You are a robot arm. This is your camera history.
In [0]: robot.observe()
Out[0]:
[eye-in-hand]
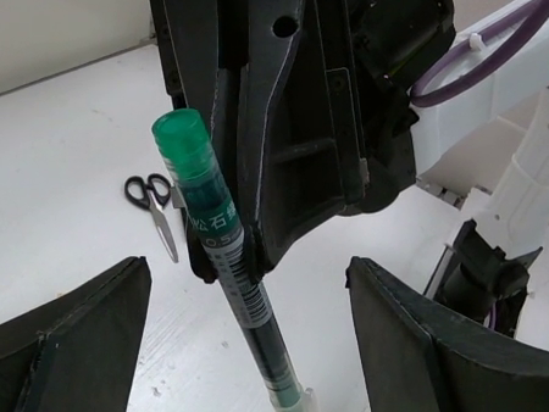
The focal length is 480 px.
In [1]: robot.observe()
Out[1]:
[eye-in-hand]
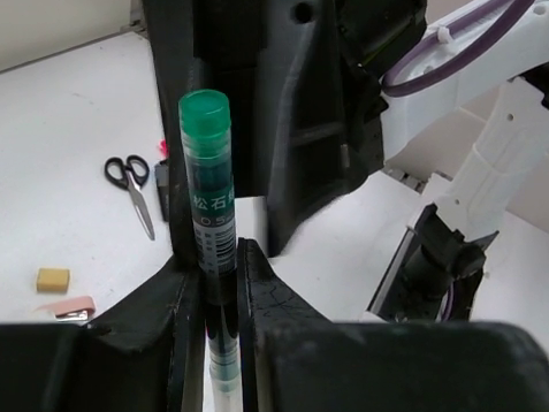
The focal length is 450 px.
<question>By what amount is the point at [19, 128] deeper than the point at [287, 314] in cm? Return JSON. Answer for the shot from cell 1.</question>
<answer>{"result_cm": 55.8}</answer>
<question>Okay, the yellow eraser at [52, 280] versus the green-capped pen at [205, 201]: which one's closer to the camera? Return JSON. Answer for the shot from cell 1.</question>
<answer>{"result": "green-capped pen"}</answer>
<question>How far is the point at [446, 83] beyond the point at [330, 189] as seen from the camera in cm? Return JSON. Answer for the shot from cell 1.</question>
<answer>{"result_cm": 13.5}</answer>
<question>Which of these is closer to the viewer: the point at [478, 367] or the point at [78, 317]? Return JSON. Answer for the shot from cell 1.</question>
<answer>{"result": "point at [478, 367]"}</answer>
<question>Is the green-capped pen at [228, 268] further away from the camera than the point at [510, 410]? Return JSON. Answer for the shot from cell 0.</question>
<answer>{"result": true}</answer>
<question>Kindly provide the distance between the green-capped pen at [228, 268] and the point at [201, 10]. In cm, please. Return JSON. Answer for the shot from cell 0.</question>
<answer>{"result_cm": 9.0}</answer>
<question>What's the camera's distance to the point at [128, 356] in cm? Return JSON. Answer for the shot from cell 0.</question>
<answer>{"result_cm": 12.6}</answer>
